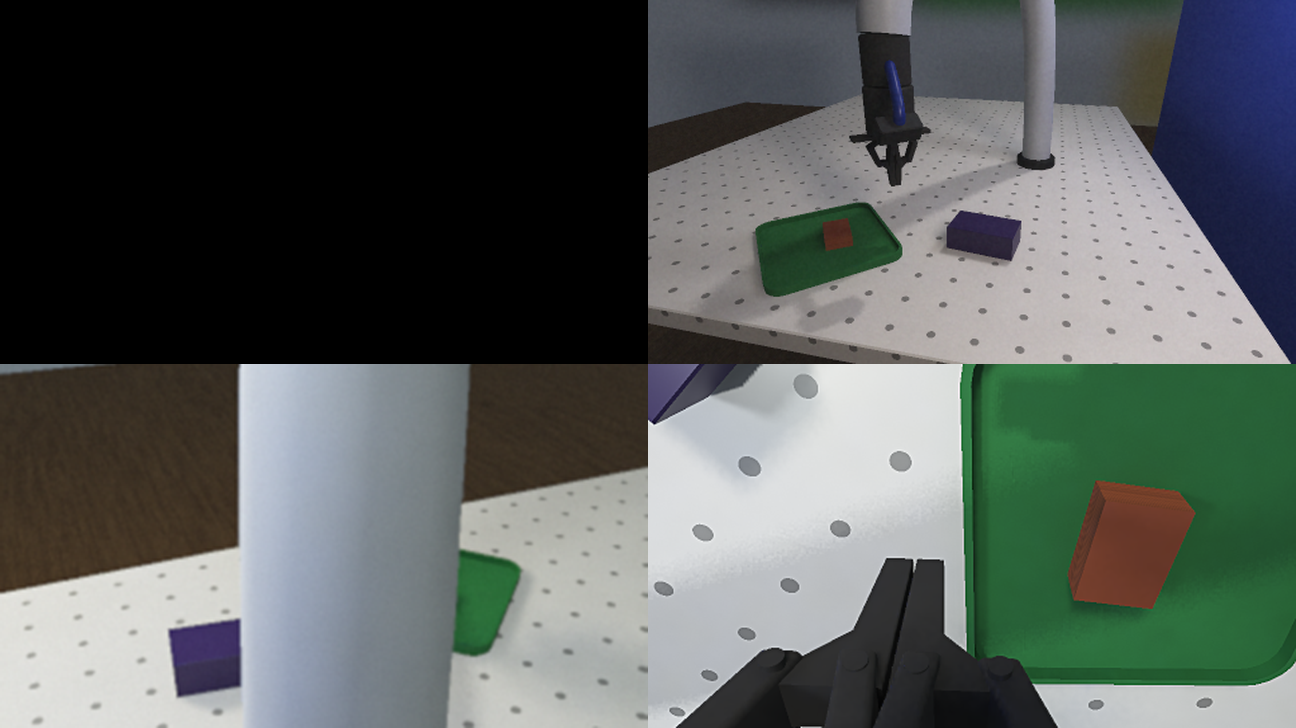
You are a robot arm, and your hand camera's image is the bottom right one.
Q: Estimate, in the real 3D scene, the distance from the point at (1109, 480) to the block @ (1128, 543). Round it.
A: 1 inch
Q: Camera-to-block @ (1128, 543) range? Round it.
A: 8 inches
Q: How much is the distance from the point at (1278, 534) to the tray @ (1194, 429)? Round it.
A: 3 inches
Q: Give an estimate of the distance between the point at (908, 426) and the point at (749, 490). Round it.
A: 3 inches
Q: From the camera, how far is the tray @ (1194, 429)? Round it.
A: 7 inches
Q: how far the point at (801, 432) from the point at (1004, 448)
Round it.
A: 3 inches
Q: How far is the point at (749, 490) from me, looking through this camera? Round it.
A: 8 inches
